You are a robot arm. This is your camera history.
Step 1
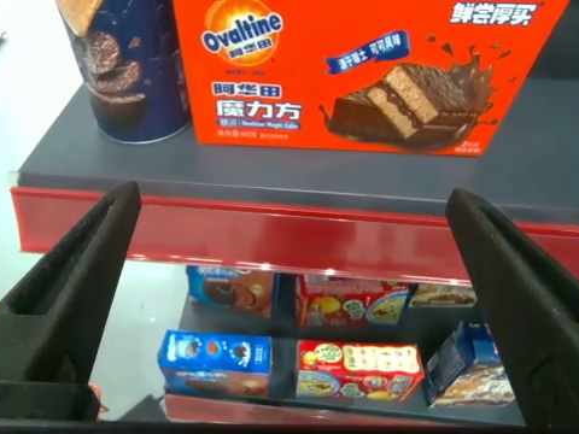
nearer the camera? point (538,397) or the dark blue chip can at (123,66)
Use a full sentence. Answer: Of the dark blue chip can at (123,66) and point (538,397), the one nearer the lens is point (538,397).
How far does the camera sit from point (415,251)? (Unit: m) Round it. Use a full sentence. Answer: The distance from the camera to point (415,251) comes out to 0.23 meters.
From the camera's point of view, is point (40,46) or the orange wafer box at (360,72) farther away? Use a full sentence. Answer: Out of the orange wafer box at (360,72) and point (40,46), the one further from the camera is point (40,46).
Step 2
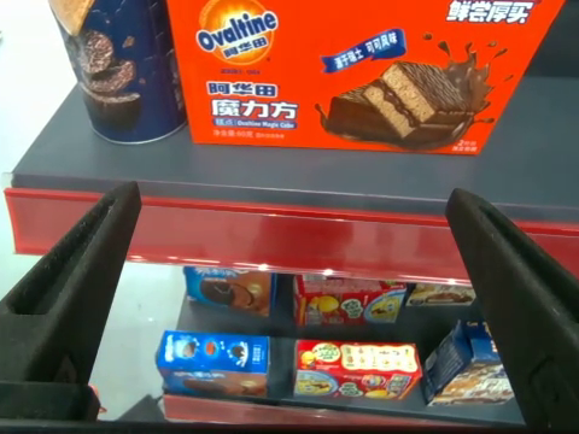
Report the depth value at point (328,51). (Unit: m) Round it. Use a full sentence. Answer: The camera depth at point (328,51) is 0.20 meters.
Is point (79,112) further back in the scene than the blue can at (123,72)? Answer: Yes
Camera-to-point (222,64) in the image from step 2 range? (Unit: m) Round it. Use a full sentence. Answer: Along the camera's viewing axis, point (222,64) in the image from step 2 is 0.21 meters out.
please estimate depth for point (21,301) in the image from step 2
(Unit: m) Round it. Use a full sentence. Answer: The distance between the lens and point (21,301) in the image from step 2 is 0.08 meters.
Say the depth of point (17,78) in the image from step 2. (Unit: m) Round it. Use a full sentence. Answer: Along the camera's viewing axis, point (17,78) in the image from step 2 is 1.79 meters out.
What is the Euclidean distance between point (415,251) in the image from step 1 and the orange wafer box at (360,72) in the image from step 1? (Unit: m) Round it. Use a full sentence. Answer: The orange wafer box at (360,72) in the image from step 1 lies at a distance from point (415,251) in the image from step 1 of about 0.10 meters.
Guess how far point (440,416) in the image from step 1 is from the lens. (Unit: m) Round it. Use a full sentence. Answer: The depth of point (440,416) in the image from step 1 is 0.54 meters.
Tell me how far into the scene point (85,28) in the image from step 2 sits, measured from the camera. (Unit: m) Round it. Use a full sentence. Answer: Point (85,28) in the image from step 2 appears at a camera distance of 0.19 meters.
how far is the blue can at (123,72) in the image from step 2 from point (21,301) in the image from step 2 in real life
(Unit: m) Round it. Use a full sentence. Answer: Point (21,301) in the image from step 2 and the blue can at (123,72) in the image from step 2 are 0.17 meters apart.
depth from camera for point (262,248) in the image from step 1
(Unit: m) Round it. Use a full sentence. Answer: The camera depth at point (262,248) in the image from step 1 is 0.23 meters.
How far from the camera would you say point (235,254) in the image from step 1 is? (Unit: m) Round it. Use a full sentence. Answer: From where the picture was taken, point (235,254) in the image from step 1 is about 0.24 meters away.
